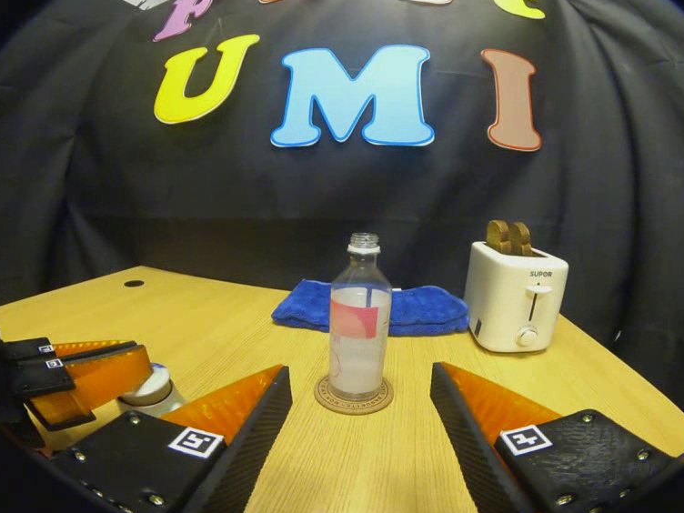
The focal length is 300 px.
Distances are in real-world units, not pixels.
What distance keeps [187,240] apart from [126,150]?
1.407ft

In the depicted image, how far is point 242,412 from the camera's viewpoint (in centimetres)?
9.7

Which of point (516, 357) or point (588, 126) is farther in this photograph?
point (588, 126)

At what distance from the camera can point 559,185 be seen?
0.50m

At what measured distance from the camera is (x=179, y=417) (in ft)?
0.28

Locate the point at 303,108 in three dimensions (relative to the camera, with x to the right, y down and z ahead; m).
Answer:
(-0.093, -0.377, 0.575)

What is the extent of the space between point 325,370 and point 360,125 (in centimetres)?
53.3

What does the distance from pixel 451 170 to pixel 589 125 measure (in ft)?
1.37

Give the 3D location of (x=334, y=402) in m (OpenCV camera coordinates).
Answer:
(-0.011, 0.177, 0.274)

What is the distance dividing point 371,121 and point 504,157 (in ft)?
0.99

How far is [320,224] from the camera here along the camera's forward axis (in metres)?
0.63

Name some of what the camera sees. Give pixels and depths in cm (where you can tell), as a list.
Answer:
- water bottle (358, 325)
- toaster (517, 297): 33.5 cm

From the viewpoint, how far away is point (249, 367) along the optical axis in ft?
1.13

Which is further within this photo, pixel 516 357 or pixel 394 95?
pixel 394 95

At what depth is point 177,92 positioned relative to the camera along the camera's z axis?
0.62 metres

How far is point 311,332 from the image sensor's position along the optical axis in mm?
468

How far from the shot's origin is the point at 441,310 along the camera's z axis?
478 mm

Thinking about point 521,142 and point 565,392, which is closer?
point 565,392
